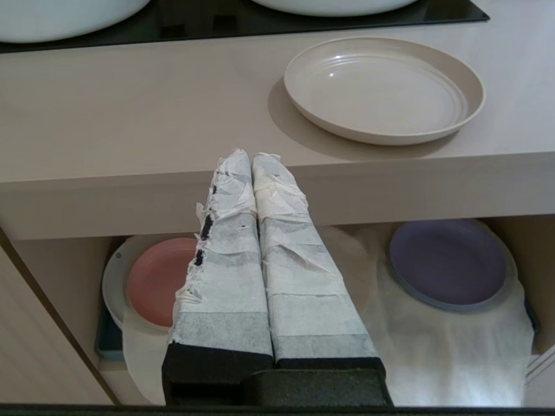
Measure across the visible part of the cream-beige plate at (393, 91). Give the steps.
Real size ~ 19.7 cm
Edge pixels: (284, 82), (484, 100)
Size in pixels = sqrt((484 - 284)**2 + (100 - 82)**2) = 201 px
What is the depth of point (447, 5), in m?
0.613
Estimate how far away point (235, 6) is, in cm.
65.8
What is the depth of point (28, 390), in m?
0.750
